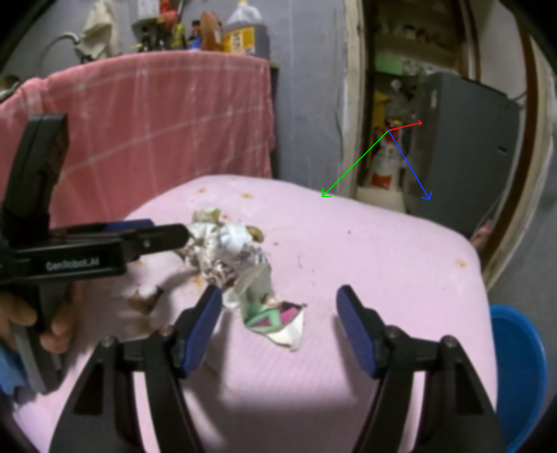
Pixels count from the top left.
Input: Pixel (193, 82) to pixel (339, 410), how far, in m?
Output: 0.461 meters
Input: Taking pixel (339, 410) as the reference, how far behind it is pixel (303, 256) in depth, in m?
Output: 0.112 meters
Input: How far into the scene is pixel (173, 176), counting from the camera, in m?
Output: 0.348 meters
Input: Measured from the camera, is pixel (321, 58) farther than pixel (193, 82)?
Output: yes
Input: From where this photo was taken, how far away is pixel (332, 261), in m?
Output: 0.185 meters
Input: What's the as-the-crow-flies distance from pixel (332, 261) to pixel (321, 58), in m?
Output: 0.593 meters
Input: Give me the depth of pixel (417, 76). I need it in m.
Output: 0.966 meters
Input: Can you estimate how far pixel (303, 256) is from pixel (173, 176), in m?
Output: 0.288 meters
